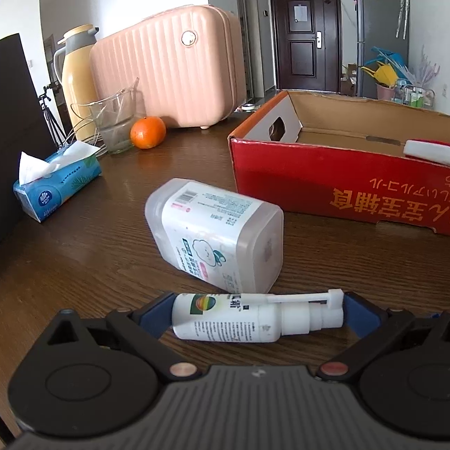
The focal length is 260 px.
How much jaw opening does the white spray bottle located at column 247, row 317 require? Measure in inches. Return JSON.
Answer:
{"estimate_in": 1.1}
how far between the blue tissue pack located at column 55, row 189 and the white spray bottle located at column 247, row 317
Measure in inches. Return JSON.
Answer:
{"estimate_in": 13.0}
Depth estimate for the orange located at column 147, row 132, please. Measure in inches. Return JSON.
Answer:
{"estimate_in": 15.0}
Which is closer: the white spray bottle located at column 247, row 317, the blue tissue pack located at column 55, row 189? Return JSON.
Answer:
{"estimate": "white spray bottle"}
